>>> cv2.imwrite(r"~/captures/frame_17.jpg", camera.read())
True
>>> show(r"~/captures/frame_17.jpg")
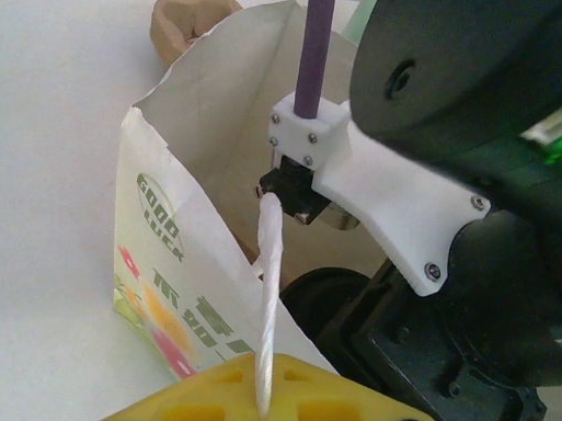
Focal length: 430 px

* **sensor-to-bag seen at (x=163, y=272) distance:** 19.7 cm.
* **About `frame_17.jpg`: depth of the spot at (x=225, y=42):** 19.0 cm.
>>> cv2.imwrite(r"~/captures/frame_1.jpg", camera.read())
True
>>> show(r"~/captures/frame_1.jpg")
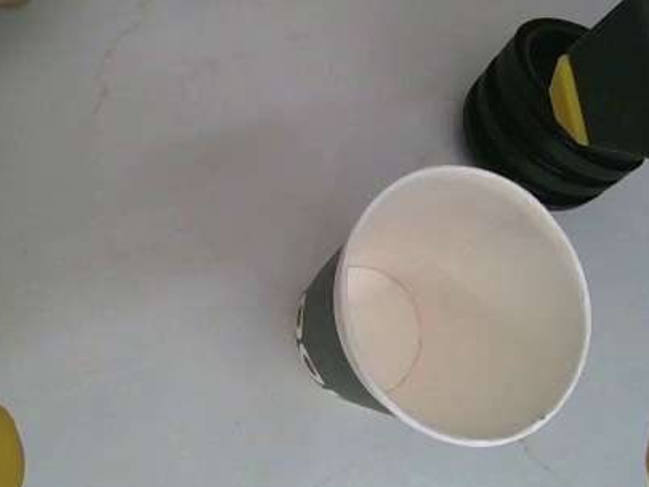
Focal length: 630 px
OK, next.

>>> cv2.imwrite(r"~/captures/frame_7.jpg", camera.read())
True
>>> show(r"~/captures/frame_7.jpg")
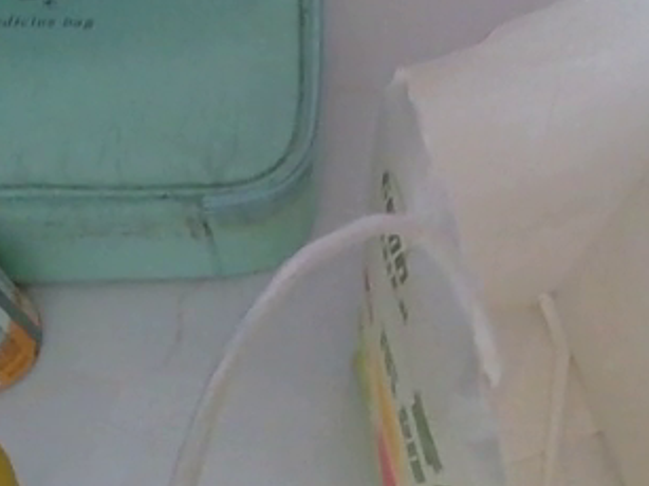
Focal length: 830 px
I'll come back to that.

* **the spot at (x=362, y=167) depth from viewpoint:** 46.6 cm.
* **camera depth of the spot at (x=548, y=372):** 42.4 cm.
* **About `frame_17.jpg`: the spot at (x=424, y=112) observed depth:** 6.2 cm.
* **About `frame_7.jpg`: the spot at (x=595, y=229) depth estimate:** 34.3 cm.
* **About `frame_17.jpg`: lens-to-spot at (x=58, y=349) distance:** 33.1 cm.
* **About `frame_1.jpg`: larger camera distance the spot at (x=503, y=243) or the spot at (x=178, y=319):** The spot at (x=178, y=319).
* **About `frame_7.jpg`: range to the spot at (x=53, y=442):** 40.9 cm.
